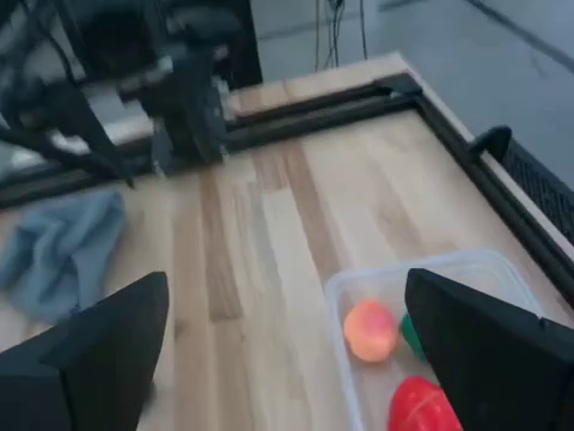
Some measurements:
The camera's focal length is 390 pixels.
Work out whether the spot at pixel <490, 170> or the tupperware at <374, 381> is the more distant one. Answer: spot at pixel <490, 170>
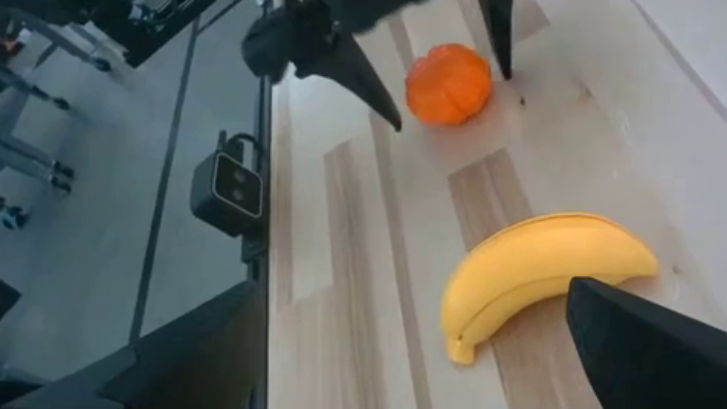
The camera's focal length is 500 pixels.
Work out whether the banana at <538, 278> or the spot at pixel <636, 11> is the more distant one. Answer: spot at pixel <636, 11>
